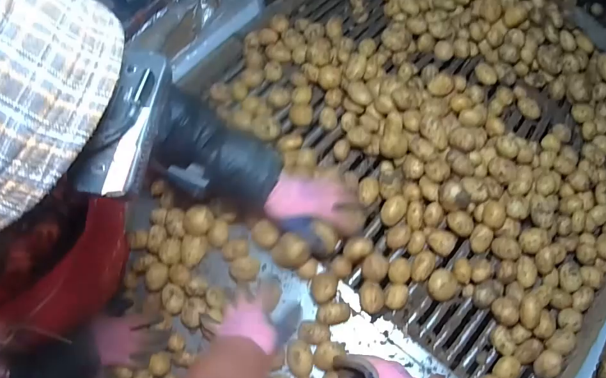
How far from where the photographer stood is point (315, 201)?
629 millimetres

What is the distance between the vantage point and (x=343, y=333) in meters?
0.619

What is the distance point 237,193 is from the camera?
1.969ft

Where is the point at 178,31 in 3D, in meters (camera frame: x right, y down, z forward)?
(-0.361, -0.485, 1.080)

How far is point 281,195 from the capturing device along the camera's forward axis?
2.042 ft

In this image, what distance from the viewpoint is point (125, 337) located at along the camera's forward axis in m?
0.584

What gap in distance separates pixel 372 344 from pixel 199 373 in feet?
0.970

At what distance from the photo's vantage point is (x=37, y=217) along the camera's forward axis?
1.033 ft

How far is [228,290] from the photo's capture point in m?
0.659

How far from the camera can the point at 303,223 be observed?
615 mm

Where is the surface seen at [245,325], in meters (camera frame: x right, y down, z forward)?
(-0.084, 0.201, 0.551)

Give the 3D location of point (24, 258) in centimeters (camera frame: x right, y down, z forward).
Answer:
(-27.1, 6.0, 30.9)

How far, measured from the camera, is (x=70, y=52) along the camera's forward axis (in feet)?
0.580
